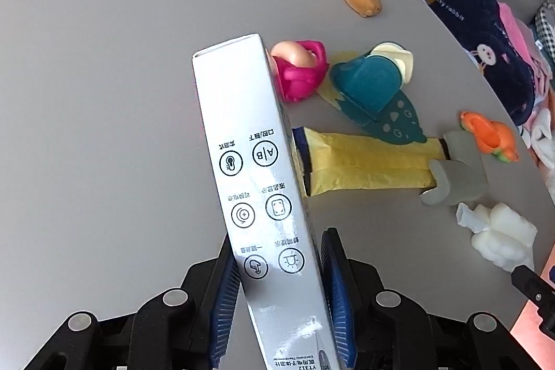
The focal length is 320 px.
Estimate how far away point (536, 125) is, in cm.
77.3
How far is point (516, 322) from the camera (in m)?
0.229
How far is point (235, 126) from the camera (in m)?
0.098
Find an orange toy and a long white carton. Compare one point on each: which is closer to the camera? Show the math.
Orange toy: at (494, 137), depth: about 27.4 cm
Long white carton: at (258, 179), depth: about 9.7 cm
Compare the depths: 9.7 < 27.4
Closer to the camera: long white carton
